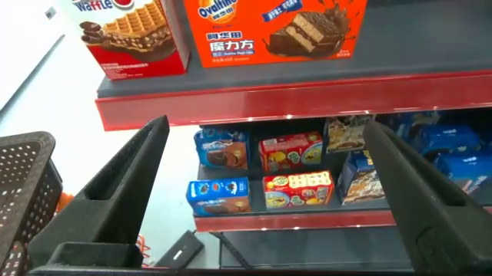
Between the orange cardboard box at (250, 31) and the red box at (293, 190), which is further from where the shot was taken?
The red box

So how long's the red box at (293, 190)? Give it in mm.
141 mm

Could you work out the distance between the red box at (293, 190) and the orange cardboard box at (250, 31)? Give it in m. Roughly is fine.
0.36 m

